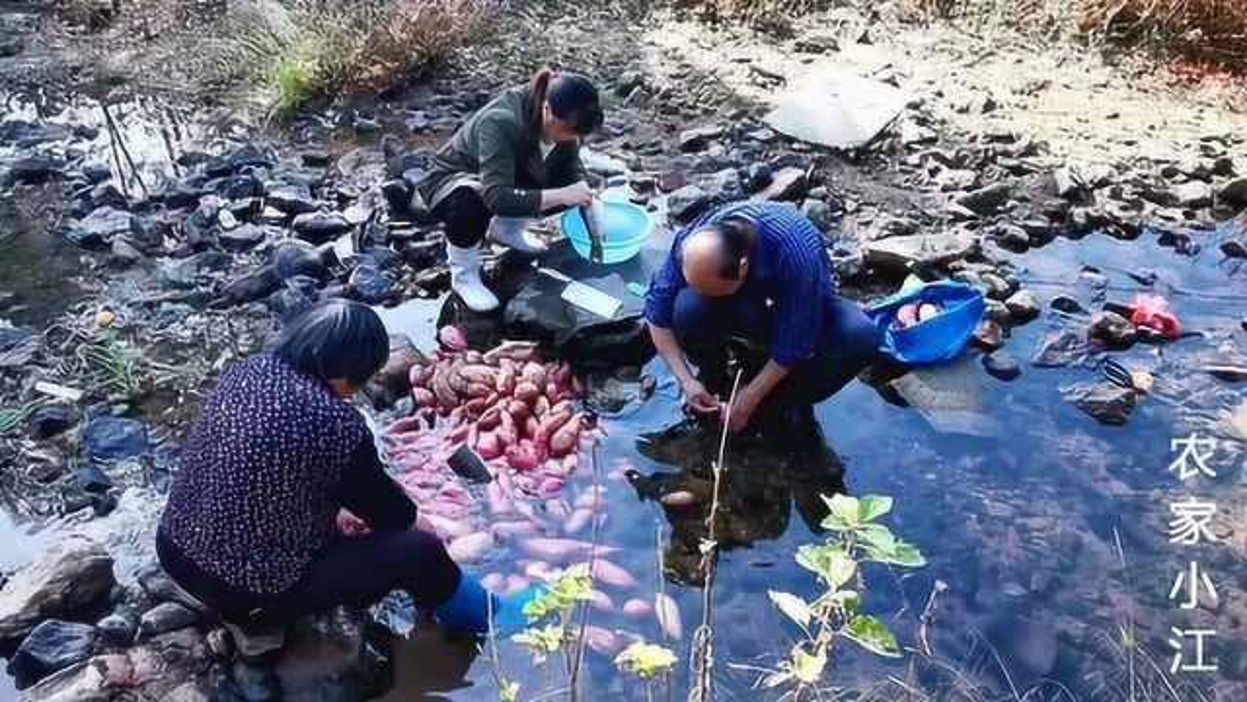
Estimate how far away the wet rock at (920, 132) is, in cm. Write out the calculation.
Edge pixels: (897, 133), (937, 135)
Real size ≈ 24.3 cm
Apparent size = √((937 - 897)² + (135 - 133)²) = 40 px
Focal length ≈ 1130 px
Depth = focal length × real size / apparent size = 1130 × 24.3 / 40 = 686.5 cm
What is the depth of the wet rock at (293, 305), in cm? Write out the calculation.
Edge pixels: (280, 319), (310, 297)
Real size ≈ 18.7 cm
Apparent size = √((310 - 280)² + (319 - 297)²) = 37 px
Depth = focal length × real size / apparent size = 1130 × 18.7 / 37 = 571.1 cm
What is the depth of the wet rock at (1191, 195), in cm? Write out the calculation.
Edge pixels: (1170, 191), (1212, 191)
Real size ≈ 22.8 cm
Apparent size = 1212 - 1170 = 42 px
Depth = focal length × real size / apparent size = 1130 × 22.8 / 42 = 613.4 cm
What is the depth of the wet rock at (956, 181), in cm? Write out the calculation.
Edge pixels: (934, 180), (977, 180)
Real size ≈ 24.4 cm
Apparent size = 977 - 934 = 43 px
Depth = focal length × real size / apparent size = 1130 × 24.4 / 43 = 641.2 cm
